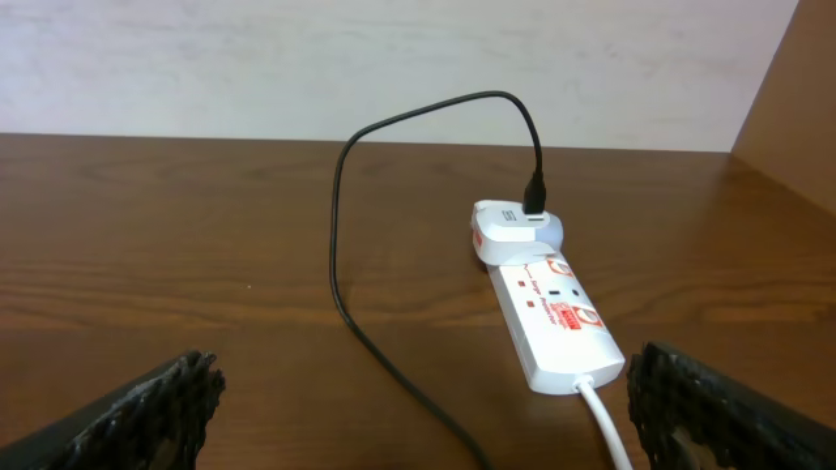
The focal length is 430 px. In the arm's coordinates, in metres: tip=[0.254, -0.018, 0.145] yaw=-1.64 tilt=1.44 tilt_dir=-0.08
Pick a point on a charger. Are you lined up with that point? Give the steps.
Charger: pixel (515, 234)
Going straight down, the gripper lands: below the picture
Gap right in the picture ~ 0.084 m
Gap up in the picture ~ 0.225 m
Picture right, in the arm's axes = (cos(yaw), sin(yaw)) = (cos(-1.64), sin(-1.64)) = (-0.069, -0.998)
Picture up, in the arm's axes = (-sin(yaw), cos(yaw)) = (0.998, -0.069)
Move = gap right * picture right + gap up * picture up = 0.084 * (-0.069, -0.998) + 0.225 * (0.998, -0.069) = (0.219, -0.099) m
New position = tip + move = (0.254, -0.018) + (0.219, -0.099) = (0.473, -0.117) m
Length of the move = sqrt(0.219**2 + (-0.099)**2) = 0.240 m
Lined up (within 0.02 m)? 0.240 >= 0.02, so no
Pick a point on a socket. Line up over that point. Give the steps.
Socket: pixel (555, 313)
Going straight down, the gripper lands: below the picture
Gap right in the picture ~ 0.104 m
Gap up in the picture ~ 0.163 m
Picture right, in the arm's axes = (cos(yaw), sin(yaw)) = (cos(-1.64), sin(-1.64)) = (-0.069, -0.998)
Picture up, in the arm's axes = (-sin(yaw), cos(yaw)) = (0.998, -0.069)
Move = gap right * picture right + gap up * picture up = 0.104 * (-0.069, -0.998) + 0.163 * (0.998, -0.069) = (0.155, -0.115) m
New position = tip + move = (0.254, -0.018) + (0.155, -0.115) = (0.409, -0.133) m
Length of the move = sqrt(0.155**2 + (-0.115)**2) = 0.193 m
Lined up before moving (within 0.02 m)? 0.193 >= 0.02, so no
